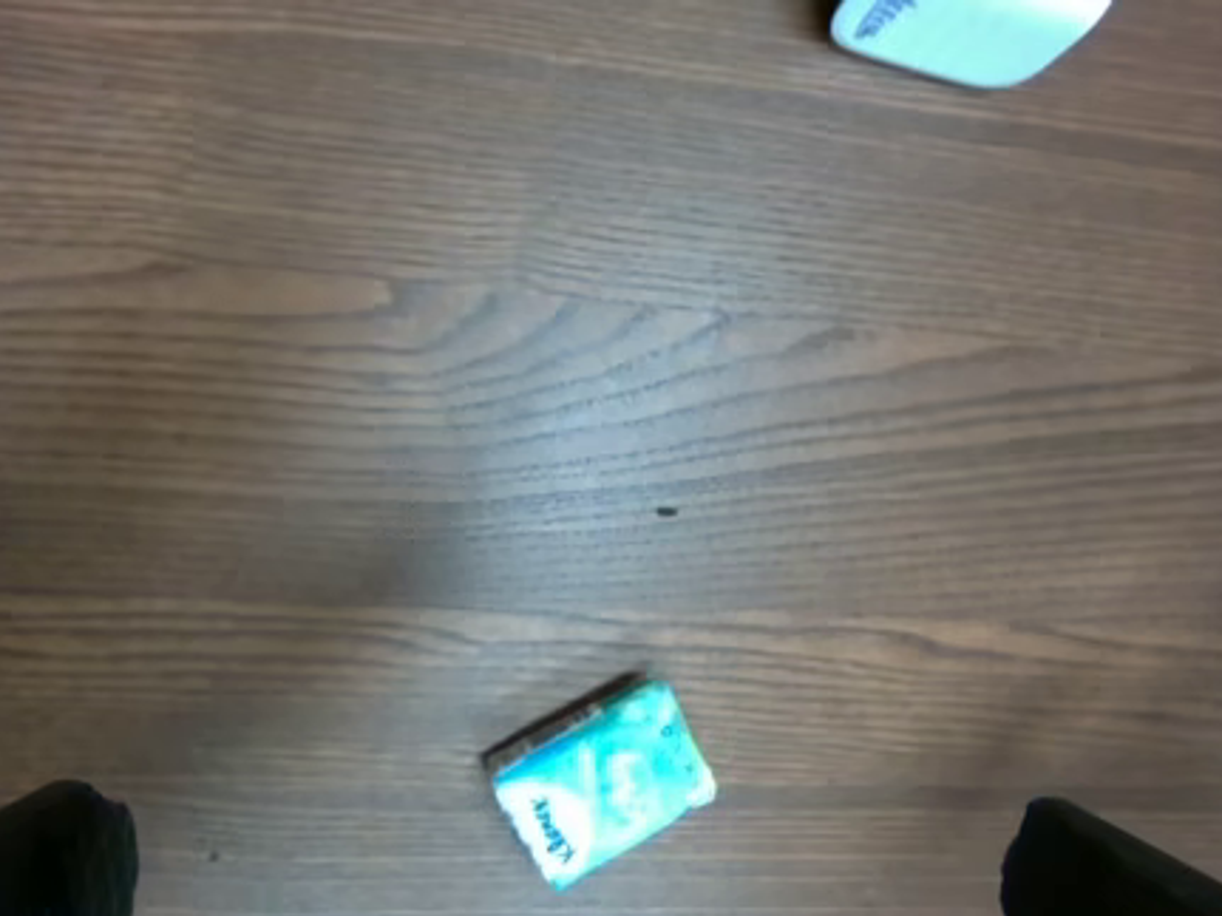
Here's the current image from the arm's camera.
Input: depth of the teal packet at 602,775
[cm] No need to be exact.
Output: 34 cm
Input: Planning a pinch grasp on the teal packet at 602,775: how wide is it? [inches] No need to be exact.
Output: 3 in
